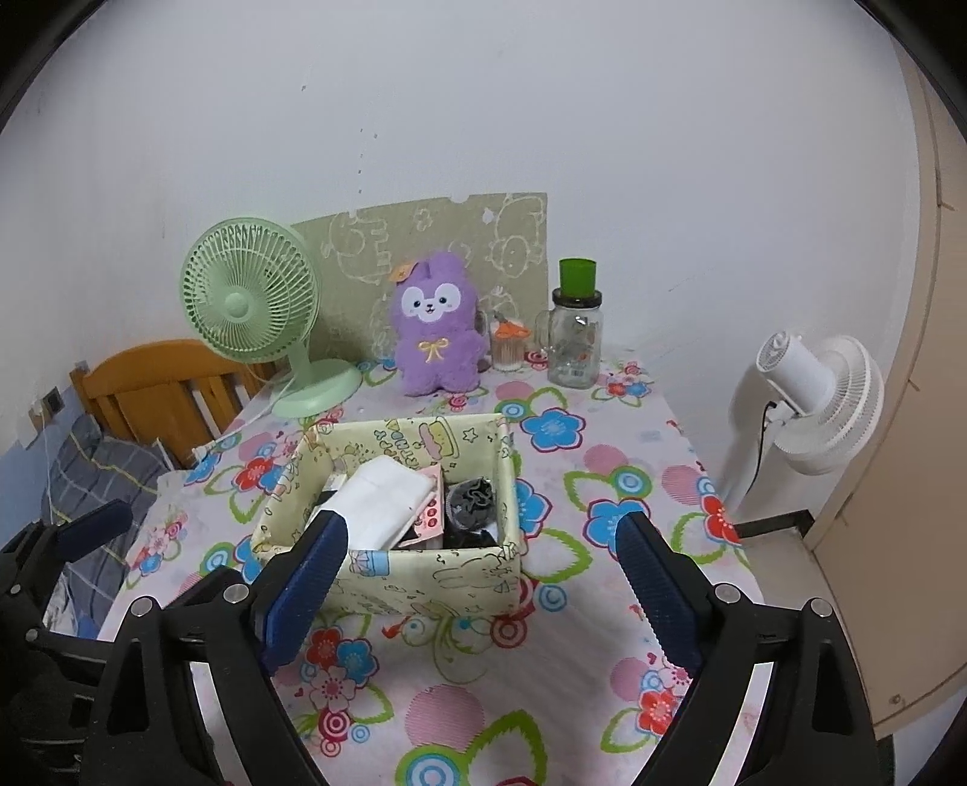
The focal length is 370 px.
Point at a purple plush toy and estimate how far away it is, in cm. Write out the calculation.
Location: (435, 326)
Opposite edges: (397, 334), (475, 317)
Size in the image = sqrt((475 - 397)^2 + (334 - 317)^2) = 80 px
Physical size: about 12.1 cm
Depth = focal length * physical size / size in the image = 370 * 12.1 / 80 = 56.0 cm
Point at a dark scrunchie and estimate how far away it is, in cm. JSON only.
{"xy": [472, 499], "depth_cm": 30.2}
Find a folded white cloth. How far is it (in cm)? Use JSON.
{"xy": [380, 502], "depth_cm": 27.9}
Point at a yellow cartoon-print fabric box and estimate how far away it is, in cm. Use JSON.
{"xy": [435, 574], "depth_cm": 22.4}
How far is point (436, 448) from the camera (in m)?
0.353
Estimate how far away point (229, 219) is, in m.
0.339
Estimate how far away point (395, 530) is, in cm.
26.6
